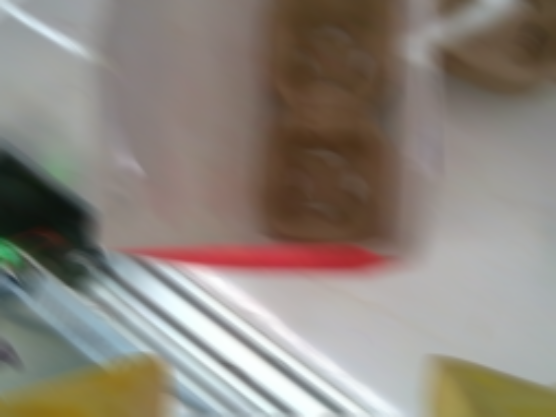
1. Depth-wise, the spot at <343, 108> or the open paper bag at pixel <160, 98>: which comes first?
the open paper bag at pixel <160, 98>
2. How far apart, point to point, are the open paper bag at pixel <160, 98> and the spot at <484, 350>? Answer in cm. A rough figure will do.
32 cm
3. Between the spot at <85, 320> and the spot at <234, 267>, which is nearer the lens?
the spot at <234, 267>
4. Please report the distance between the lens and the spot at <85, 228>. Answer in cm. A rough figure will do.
45 cm
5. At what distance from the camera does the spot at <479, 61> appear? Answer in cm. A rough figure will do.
30 cm
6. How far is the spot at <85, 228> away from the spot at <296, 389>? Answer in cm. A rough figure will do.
26 cm
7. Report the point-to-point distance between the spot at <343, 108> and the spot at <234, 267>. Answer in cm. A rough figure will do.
23 cm
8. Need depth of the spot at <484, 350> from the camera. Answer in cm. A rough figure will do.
36 cm
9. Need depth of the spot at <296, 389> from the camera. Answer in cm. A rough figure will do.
40 cm
